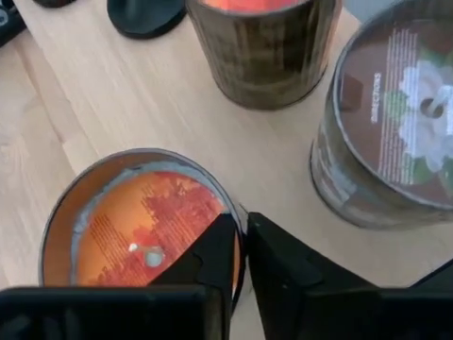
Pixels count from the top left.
* **remaining end effector advance to the silvery lidded jar at x=416, y=112:** 9 mm
* **finger alignment to the orange candle jar at x=132, y=235:** left: 45 mm / down: 18 mm
* **jaw tips to the orange candle jar at x=132, y=235 forward along the approach axis:** 21 mm
* **fingertip-to-silvery lidded jar at x=416, y=112 lateral offset:** right: 61 mm
